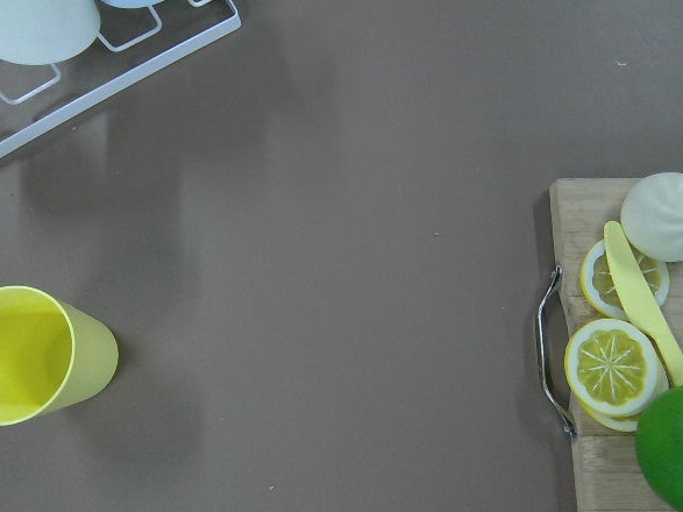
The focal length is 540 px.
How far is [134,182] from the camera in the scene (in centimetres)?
41.2

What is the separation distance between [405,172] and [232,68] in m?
0.16

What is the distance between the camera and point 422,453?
0.36 m

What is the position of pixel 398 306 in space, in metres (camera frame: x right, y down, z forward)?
(0.041, 0.036, 0.384)

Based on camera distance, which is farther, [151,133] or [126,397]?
[151,133]

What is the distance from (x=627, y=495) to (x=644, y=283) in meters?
0.14

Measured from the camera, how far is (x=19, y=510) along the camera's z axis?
14.23 inches

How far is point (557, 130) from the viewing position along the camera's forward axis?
40.9cm

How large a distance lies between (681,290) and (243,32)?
0.38 metres

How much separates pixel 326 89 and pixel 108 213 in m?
0.19

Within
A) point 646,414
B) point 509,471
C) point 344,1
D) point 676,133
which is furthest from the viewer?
point 344,1

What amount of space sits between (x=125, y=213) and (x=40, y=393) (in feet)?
0.45

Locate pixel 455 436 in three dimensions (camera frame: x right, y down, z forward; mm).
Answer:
(77, 122, 363)

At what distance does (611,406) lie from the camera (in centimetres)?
33.4

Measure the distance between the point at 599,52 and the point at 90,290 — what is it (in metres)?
0.43

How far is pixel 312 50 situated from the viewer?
432 millimetres

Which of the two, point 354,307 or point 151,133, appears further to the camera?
point 151,133

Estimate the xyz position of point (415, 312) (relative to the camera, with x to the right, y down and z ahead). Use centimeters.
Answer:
(5.3, 4.0, 38.3)

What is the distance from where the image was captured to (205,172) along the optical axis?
1.351ft

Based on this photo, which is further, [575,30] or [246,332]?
[575,30]

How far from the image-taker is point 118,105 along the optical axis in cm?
42.8

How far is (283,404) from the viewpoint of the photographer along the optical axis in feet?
1.22

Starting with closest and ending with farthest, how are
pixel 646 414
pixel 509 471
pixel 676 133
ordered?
pixel 646 414 < pixel 509 471 < pixel 676 133
